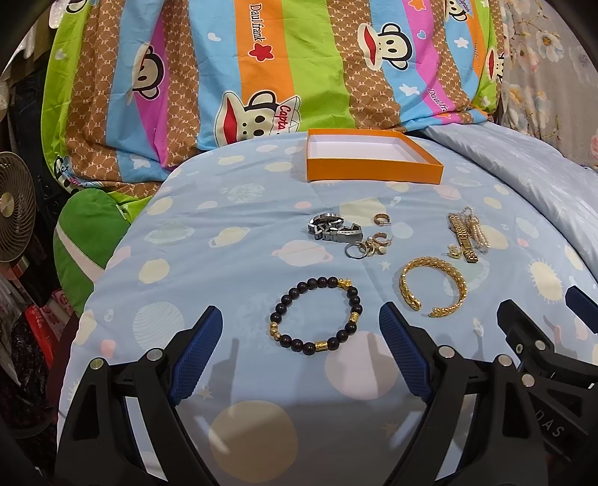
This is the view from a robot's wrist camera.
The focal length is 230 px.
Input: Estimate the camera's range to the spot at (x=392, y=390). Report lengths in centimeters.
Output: I'd estimate 10.9 centimeters.
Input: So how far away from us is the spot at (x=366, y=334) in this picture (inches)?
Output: Maybe 5.6 inches.
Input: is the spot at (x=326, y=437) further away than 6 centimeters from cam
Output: yes
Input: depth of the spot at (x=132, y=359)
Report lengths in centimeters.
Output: Looks like 12.4 centimeters.
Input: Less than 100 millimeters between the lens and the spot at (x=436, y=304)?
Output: no
